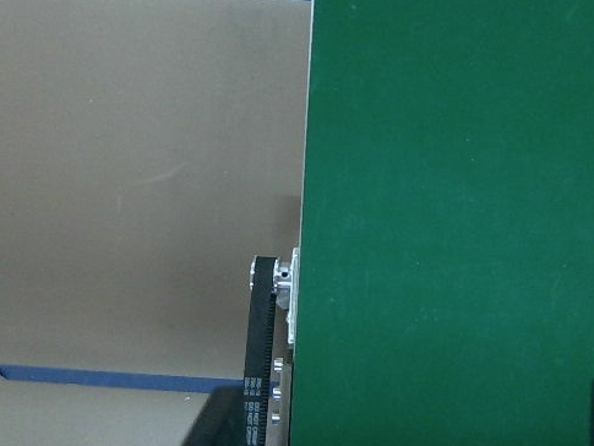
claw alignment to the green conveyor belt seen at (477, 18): 0.035 m right, 0.123 m up
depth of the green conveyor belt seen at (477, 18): 0.256 m
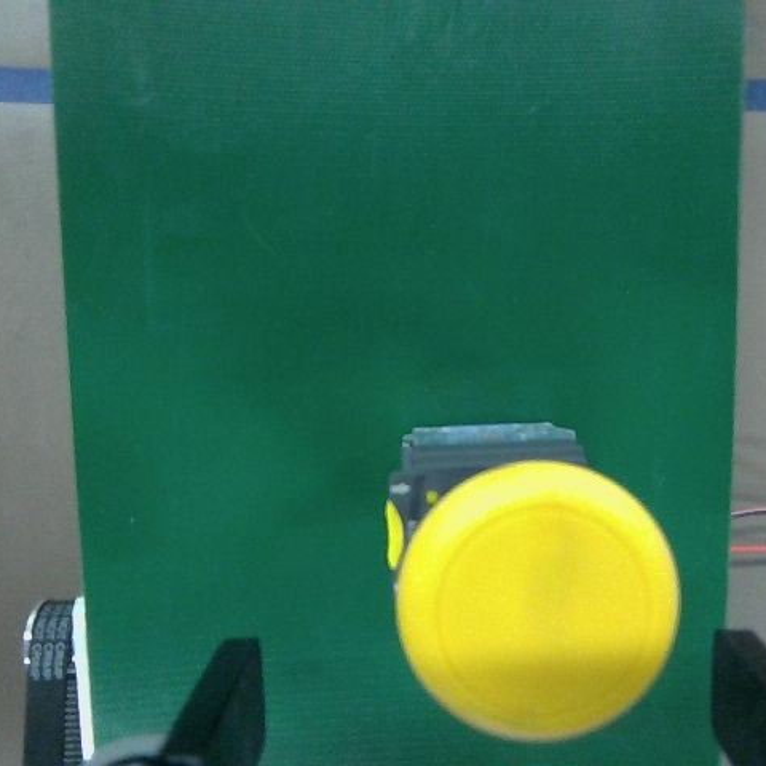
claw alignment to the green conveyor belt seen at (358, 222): 0.027 m left, 0.092 m up
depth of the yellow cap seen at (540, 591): 0.123 m
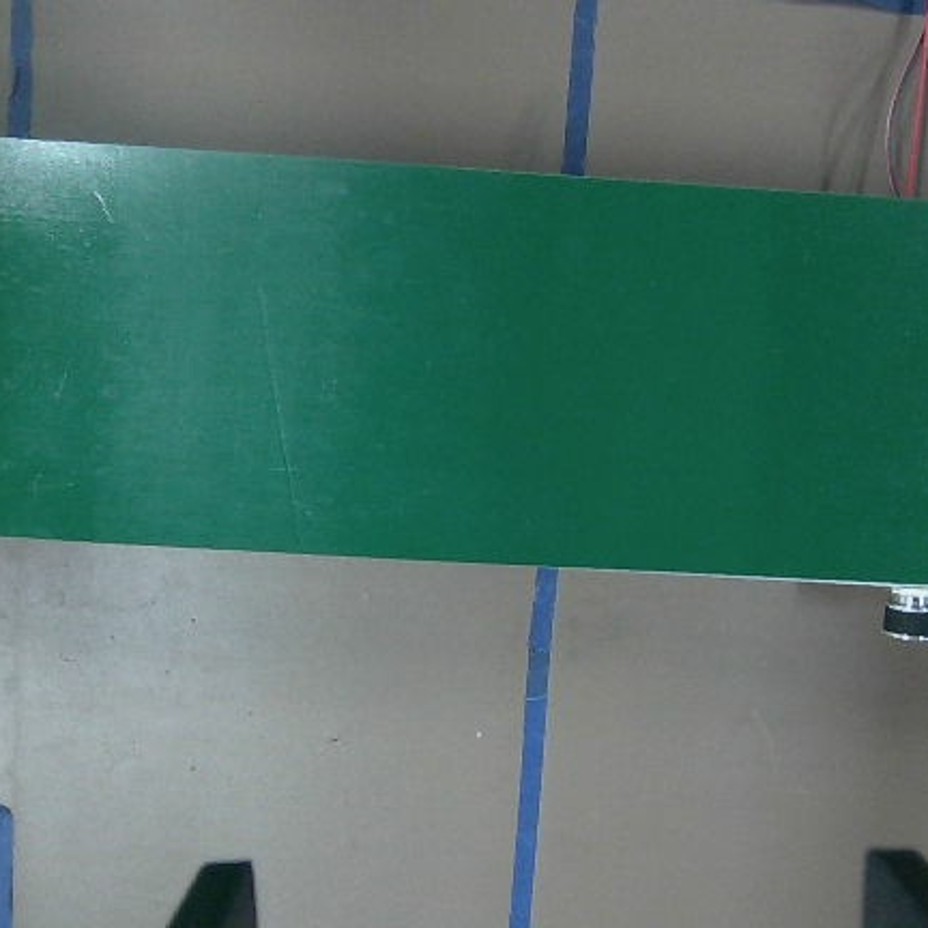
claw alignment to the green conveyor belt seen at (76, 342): 0.163 m left, 0.098 m up
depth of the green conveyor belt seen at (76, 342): 0.374 m
